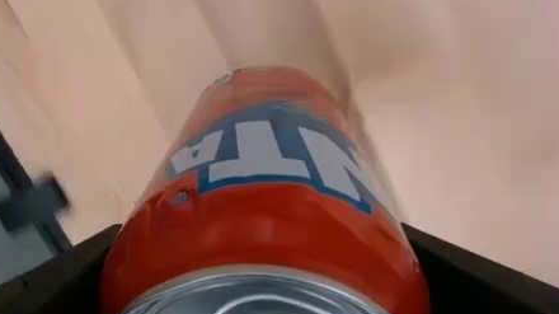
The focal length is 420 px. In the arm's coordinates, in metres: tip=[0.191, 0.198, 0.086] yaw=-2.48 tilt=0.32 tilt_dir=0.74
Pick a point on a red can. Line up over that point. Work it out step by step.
Red can: pixel (247, 223)
Where the gripper would land: (263, 238)
Gap right in the picture ~ 0.004 m
Gap up in the picture ~ 0.023 m
Picture right, in the arm's axes = (cos(yaw), sin(yaw)) = (cos(-2.48), sin(-2.48)) = (-0.789, -0.614)
Picture up, in the arm's axes = (-sin(yaw), cos(yaw)) = (0.614, -0.789)
Move = gap right * picture right + gap up * picture up = 0.004 * (-0.789, -0.614) + 0.023 * (0.614, -0.789) = (0.011, -0.021) m
Target = tip + move = (0.191, 0.198) + (0.011, -0.021) = (0.202, 0.177) m
Distance to move = sqrt(0.011**2 + (-0.021)**2) = 0.024 m
Already lined up (within 0.02 m)? 0.024 >= 0.02, so no
